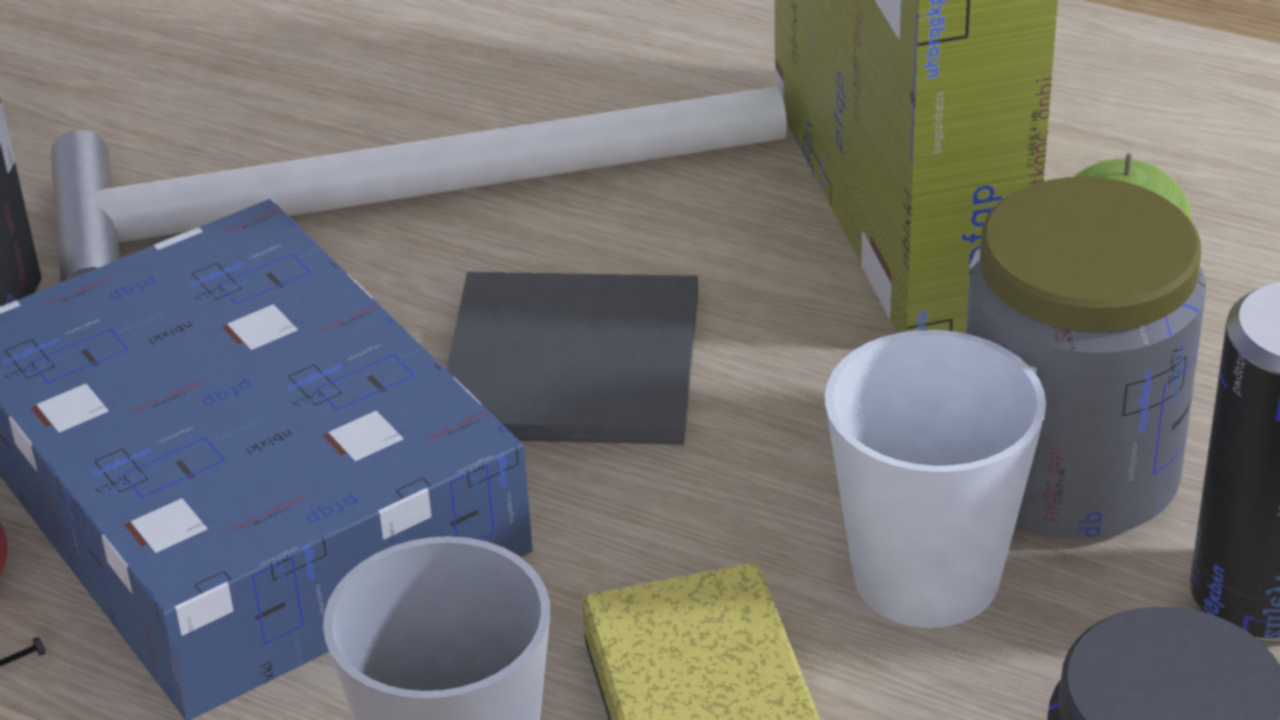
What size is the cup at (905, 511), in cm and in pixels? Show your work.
Actual span ≈ 11.0 cm
Endpoints: (878, 613), (953, 332)
Apparent span = √((953 - 878)² + (613 - 332)²) = 291 px
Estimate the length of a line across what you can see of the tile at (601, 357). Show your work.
Actual span ≈ 10.2 cm
Endpoints: (450, 354), (691, 360)
Apparent span = √((691 - 450)² + (360 - 354)²) = 241 px
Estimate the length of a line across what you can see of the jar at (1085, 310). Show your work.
Actual span ≈ 13.8 cm
Endpoints: (1070, 537), (1094, 177)
Apparent span = √((1094 - 1070)² + (537 - 177)²) = 361 px
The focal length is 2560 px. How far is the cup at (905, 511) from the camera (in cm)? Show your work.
Depth = focal length × actual span / apparent span = 2560 × 11.0 / 291 = 96.8 cm
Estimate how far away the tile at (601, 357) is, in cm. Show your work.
Depth = focal length × actual span / apparent span = 2560 × 10.2 / 241 = 108.3 cm
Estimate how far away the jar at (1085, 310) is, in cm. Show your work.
Depth = focal length × actual span / apparent span = 2560 × 13.8 / 361 = 97.9 cm
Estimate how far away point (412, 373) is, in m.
1.002
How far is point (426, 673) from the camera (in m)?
0.906
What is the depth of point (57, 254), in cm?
116.7
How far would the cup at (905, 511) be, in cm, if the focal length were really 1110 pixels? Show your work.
Depth = focal length × actual span / apparent span = 1110 × 11.0 / 291 = 42.0 cm
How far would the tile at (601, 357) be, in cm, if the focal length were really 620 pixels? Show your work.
Depth = focal length × actual span / apparent span = 620 × 10.2 / 241 = 26.2 cm
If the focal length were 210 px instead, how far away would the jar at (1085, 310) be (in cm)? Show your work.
Depth = focal length × actual span / apparent span = 210 × 13.8 / 361 = 8.0 cm
